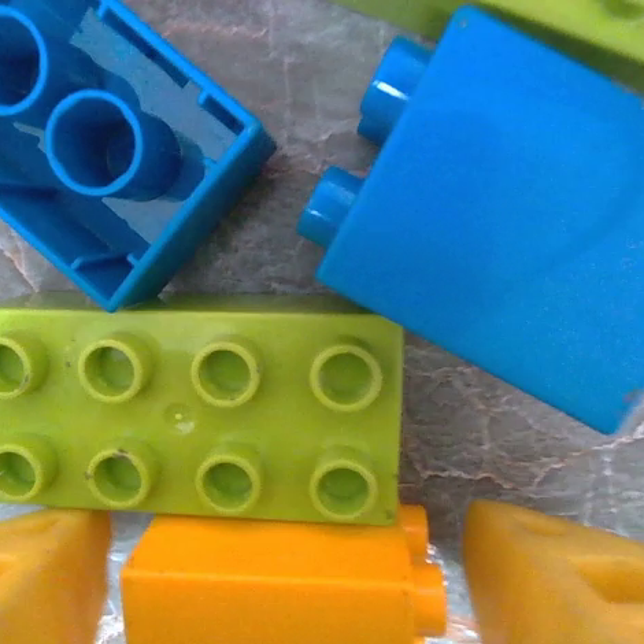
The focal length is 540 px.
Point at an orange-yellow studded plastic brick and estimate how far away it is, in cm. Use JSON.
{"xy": [269, 603], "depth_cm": 6.7}
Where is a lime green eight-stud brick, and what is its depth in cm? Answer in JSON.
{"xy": [187, 411], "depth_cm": 7.6}
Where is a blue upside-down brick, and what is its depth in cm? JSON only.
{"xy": [50, 137], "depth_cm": 6.9}
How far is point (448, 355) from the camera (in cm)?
9.1
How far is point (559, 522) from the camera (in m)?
0.080
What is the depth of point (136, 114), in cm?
6.9
